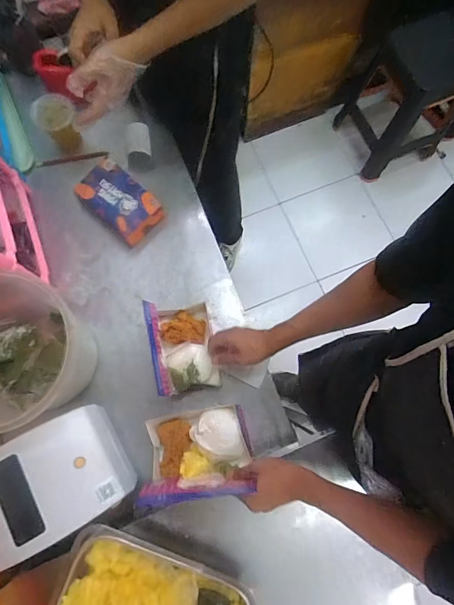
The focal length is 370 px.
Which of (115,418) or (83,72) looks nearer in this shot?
(83,72)

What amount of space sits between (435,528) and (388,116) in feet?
5.961

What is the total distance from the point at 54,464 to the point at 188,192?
64.5cm

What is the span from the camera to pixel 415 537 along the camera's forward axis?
1.575ft

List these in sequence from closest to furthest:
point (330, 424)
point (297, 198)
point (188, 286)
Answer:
point (330, 424), point (188, 286), point (297, 198)

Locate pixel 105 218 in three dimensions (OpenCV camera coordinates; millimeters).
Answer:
(-278, -194, 843)

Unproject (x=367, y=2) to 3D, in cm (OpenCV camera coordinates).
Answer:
(53.0, -113.2, 138.7)

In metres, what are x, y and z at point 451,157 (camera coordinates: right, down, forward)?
(1.155, -0.747, 1.889)

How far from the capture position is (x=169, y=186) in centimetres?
91.2

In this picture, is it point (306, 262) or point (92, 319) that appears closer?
point (92, 319)

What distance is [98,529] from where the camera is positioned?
60.7cm

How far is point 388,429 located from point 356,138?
170.6cm

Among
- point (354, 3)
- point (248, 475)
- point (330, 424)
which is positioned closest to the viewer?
point (248, 475)

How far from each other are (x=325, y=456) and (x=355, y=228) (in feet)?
4.357

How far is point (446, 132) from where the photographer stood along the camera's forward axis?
1778 mm

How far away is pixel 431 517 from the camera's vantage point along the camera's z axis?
49.5 cm

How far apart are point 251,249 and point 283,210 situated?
274 millimetres

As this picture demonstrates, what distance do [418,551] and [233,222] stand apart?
4.295 ft

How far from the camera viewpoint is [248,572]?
674mm

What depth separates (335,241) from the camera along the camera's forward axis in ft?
5.737

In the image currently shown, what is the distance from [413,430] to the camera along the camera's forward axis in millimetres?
545

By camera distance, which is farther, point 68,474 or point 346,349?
point 346,349

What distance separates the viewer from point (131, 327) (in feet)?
2.697
